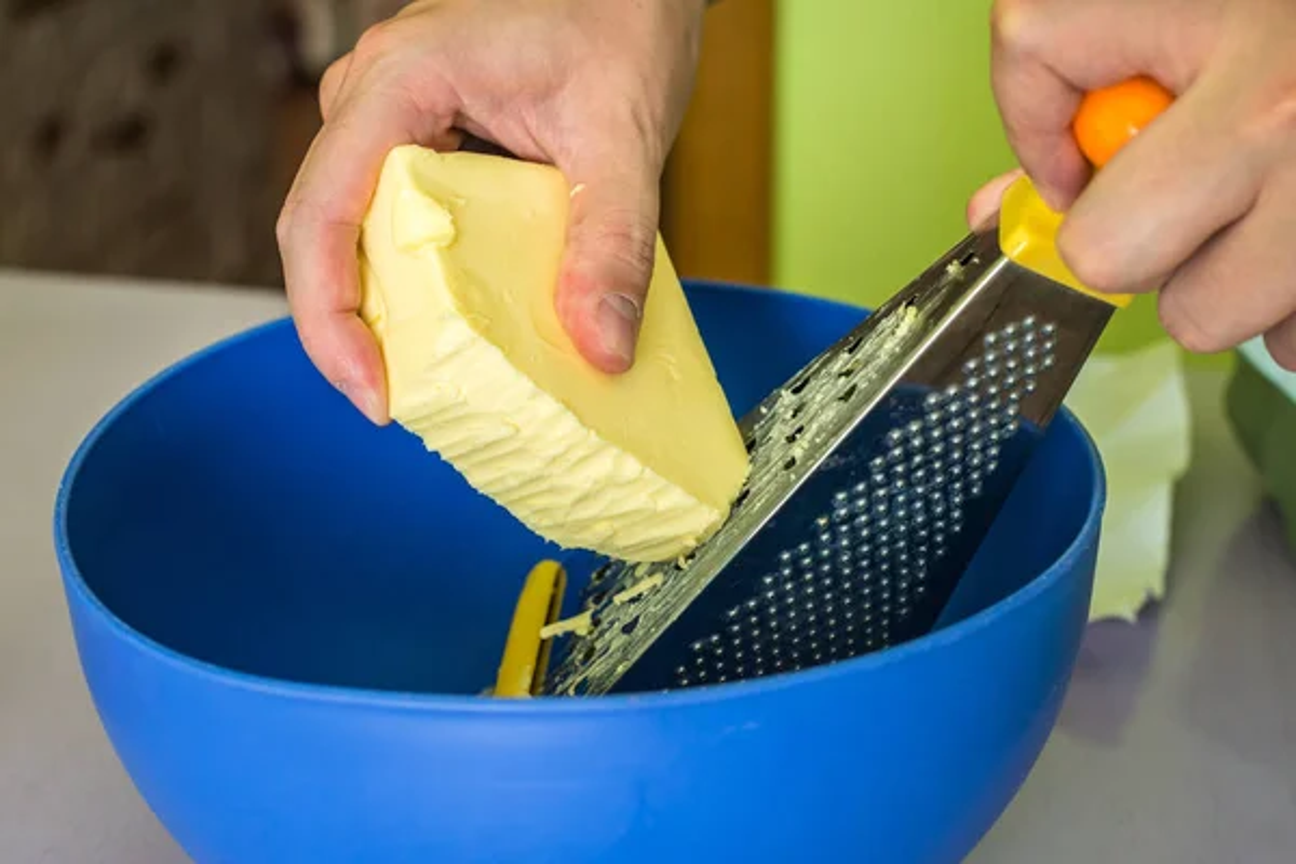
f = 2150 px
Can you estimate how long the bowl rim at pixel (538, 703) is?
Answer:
22.7cm
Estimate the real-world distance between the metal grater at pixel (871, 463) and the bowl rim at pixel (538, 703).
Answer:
13.9cm
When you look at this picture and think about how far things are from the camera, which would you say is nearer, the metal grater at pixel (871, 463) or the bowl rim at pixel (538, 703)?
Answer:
the bowl rim
